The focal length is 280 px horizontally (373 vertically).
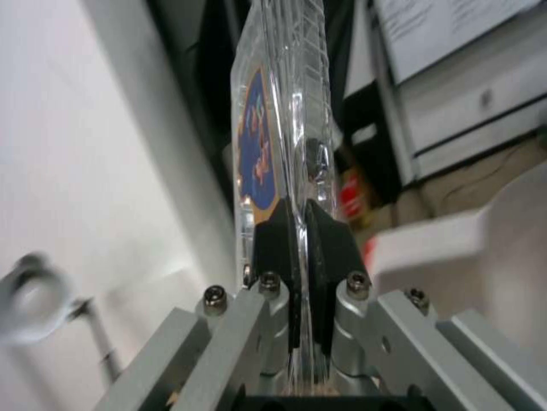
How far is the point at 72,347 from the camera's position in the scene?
1021 millimetres

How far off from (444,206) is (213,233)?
1.912 metres

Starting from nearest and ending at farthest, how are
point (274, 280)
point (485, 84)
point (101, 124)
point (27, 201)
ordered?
point (274, 280) < point (101, 124) < point (27, 201) < point (485, 84)

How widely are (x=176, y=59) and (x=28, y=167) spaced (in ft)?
1.590

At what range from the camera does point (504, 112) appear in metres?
2.133

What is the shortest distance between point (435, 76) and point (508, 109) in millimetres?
586

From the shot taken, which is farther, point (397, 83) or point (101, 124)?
point (397, 83)

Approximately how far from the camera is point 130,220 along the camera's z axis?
30.11 inches

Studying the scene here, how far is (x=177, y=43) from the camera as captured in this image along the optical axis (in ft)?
2.418

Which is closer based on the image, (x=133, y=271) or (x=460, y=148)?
(x=133, y=271)

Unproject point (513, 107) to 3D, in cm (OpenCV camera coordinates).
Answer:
(182.9, -58.2, 211.2)

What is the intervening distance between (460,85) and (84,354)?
8.764 ft

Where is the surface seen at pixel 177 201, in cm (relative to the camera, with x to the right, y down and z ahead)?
(-25.3, -1.4, 72.0)

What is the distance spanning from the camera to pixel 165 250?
773 mm

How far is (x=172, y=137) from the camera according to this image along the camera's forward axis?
749mm

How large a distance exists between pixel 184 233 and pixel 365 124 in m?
1.920

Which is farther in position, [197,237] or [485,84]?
[485,84]

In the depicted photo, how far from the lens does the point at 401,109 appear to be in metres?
2.268

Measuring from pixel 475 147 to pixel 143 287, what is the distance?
254.4 centimetres

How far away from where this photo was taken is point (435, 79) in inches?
84.93

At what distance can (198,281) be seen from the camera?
0.732 meters

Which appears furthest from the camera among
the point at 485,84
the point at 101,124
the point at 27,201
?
the point at 485,84

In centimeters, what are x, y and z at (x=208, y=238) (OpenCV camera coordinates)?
(-19.0, 6.5, 79.2)
